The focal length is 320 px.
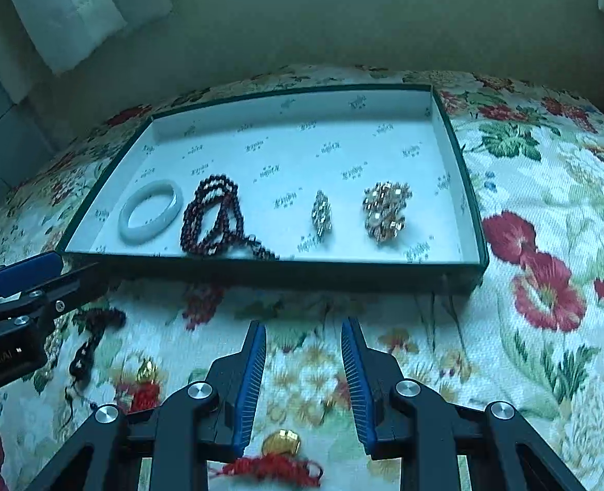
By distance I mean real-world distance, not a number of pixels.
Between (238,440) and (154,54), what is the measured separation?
662 mm

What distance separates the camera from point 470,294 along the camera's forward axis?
17.5 centimetres

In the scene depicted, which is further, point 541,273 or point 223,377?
point 541,273

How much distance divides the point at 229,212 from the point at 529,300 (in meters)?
0.23

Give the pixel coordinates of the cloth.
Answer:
[585,319]

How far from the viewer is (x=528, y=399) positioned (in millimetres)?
128

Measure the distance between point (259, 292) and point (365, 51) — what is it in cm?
47.3

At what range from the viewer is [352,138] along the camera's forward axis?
285 mm

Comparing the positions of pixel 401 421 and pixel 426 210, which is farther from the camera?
pixel 426 210

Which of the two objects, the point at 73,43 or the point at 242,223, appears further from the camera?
the point at 73,43

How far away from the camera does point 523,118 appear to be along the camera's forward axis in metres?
0.30

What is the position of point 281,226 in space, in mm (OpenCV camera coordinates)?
(-15, -14, 234)

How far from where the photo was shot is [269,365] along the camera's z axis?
0.569ft

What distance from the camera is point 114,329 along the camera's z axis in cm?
20.5

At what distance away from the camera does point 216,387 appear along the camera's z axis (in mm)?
75

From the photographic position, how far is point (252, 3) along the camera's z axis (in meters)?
0.41

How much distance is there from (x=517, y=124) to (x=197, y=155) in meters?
0.35

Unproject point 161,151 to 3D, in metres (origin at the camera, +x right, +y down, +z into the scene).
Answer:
(-0.169, -0.114, 0.345)
